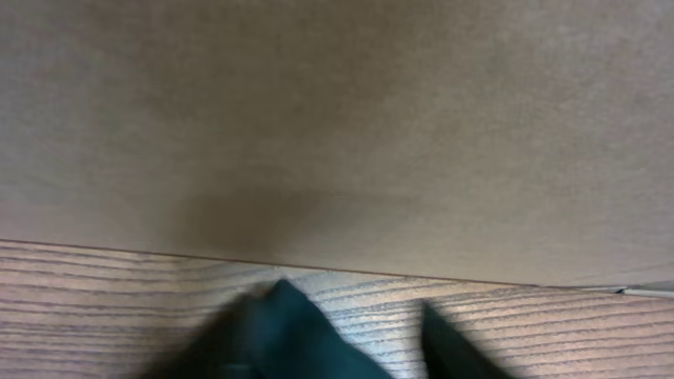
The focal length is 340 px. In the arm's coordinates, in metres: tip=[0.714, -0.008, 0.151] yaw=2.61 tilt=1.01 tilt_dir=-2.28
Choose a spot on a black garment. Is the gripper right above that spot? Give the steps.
Black garment: at (272, 340)
Going straight down, the gripper lands at: (279, 348)
Gap right in the picture ≈ -0.004 m
Gap up in the picture ≈ 0.005 m
Picture right, in the arm's axes = (cos(yaw), sin(yaw)) = (cos(2.61), sin(2.61)) = (-0.862, 0.507)
Picture up, in the arm's axes = (-sin(yaw), cos(yaw)) = (-0.507, -0.862)
Move = gap right * picture right + gap up * picture up = -0.004 * (-0.862, 0.507) + 0.005 * (-0.507, -0.862) = (0.001, -0.006) m
Target = tip + move = (0.714, -0.008) + (0.001, -0.006) = (0.715, -0.014) m
Length of the move = sqrt(0.001^2 + (-0.006)^2) = 0.006 m
Lined up (within 0.02 m)? 0.006 < 0.02, so yes
